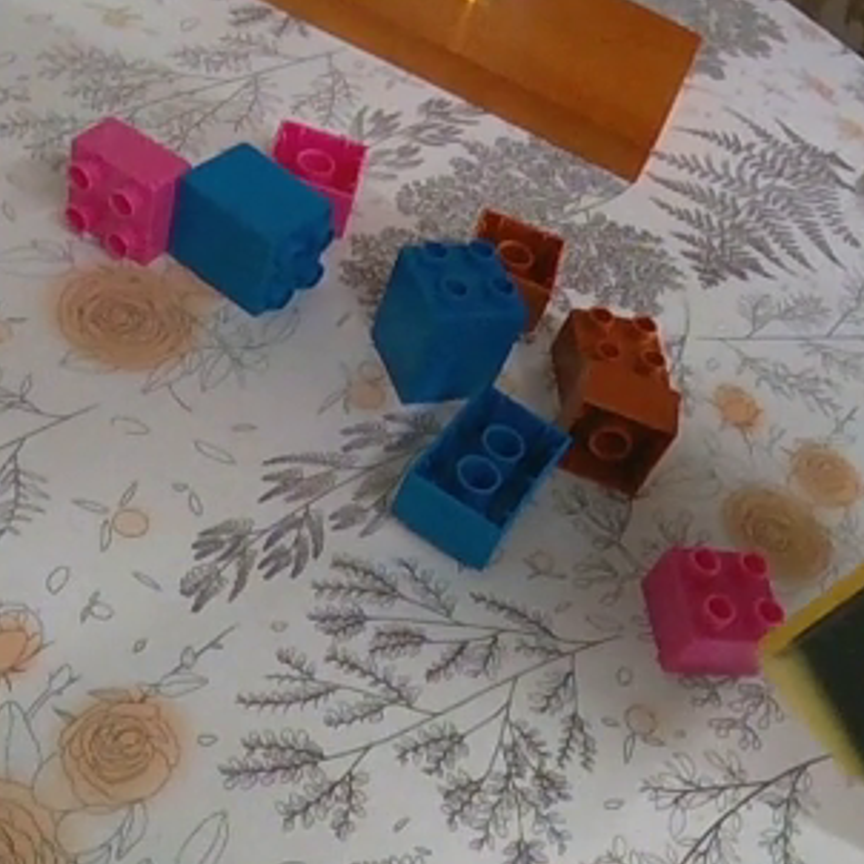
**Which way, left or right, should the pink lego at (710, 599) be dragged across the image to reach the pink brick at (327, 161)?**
Left

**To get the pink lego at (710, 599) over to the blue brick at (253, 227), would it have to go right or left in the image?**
Left

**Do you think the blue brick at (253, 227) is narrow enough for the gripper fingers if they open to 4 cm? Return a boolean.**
False

